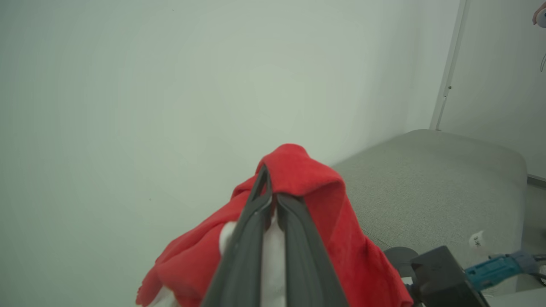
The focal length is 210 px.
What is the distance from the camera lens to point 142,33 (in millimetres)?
348

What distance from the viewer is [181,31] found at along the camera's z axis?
0.385m

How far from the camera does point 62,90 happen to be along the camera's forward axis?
0.306m

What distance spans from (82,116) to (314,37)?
0.587 meters

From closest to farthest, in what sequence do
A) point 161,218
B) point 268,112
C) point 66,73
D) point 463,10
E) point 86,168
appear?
point 66,73, point 86,168, point 161,218, point 268,112, point 463,10

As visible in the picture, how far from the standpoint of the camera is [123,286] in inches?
18.18

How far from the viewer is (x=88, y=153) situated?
355mm

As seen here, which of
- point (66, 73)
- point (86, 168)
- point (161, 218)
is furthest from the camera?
point (161, 218)

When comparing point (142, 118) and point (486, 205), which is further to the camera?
point (486, 205)

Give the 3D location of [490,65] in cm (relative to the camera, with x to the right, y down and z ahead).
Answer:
(109.3, -48.7, 97.8)

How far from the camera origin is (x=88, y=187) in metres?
0.370

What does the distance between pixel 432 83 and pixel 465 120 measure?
0.280 metres

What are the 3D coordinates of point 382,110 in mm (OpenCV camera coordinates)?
(513, -242, 976)

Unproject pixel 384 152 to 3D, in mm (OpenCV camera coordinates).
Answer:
(461, -36, 864)

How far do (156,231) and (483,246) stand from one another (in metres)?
0.732

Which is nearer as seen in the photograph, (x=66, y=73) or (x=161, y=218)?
(x=66, y=73)

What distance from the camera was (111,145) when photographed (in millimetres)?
375

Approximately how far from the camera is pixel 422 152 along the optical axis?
83.7cm

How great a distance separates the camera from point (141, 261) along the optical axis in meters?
0.476

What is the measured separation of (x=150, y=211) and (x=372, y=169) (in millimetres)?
688

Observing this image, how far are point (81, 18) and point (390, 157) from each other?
93.4 centimetres

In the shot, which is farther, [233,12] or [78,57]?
[233,12]

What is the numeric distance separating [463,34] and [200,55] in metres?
1.388
